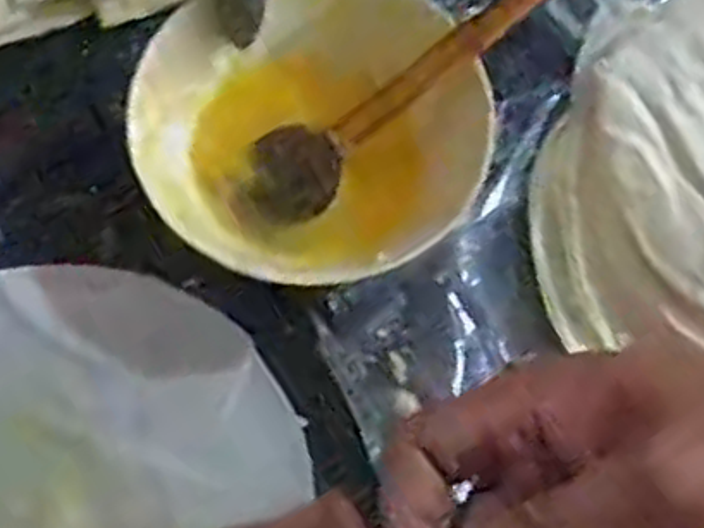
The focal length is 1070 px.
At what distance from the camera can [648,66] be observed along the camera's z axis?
0.522m

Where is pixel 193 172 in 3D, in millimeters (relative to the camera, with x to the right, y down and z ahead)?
(-71, -41, 473)

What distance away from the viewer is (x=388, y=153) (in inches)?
18.54

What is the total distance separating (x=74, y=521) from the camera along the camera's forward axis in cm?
42.3

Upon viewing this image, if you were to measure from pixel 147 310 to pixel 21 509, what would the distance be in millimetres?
98

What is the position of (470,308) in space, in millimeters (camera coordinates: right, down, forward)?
(54, 20, 488)

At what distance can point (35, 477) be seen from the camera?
432 millimetres

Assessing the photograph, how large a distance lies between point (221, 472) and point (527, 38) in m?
0.261

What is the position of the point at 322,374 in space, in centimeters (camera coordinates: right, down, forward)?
(-1.3, 4.8, 47.4)

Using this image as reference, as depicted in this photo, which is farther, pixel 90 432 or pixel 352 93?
pixel 352 93

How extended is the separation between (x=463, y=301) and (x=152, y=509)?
0.164 meters

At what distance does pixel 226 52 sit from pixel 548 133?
15.8 centimetres

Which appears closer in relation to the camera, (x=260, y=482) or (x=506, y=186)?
(x=260, y=482)

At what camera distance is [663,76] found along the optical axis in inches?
20.42

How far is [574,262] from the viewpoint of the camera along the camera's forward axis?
1.607ft

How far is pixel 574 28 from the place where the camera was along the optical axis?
0.551 m

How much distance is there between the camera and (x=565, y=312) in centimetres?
48.6

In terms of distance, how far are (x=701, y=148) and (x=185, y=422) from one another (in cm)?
27.0

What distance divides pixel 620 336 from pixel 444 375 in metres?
0.081

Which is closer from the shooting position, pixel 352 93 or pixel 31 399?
pixel 31 399

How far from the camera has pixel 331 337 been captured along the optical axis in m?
0.480
